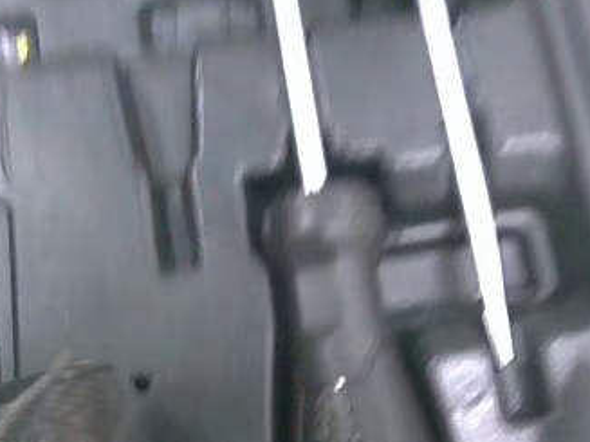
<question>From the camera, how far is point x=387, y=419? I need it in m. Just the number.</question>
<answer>0.105</answer>
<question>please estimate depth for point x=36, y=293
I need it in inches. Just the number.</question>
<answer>4.7</answer>
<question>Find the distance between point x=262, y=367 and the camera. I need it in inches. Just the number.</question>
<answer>4.5</answer>
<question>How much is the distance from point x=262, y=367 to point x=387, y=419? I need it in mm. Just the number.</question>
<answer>23</answer>
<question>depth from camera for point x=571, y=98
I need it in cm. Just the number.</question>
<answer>12.5</answer>
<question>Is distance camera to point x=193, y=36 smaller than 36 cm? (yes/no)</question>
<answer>yes</answer>
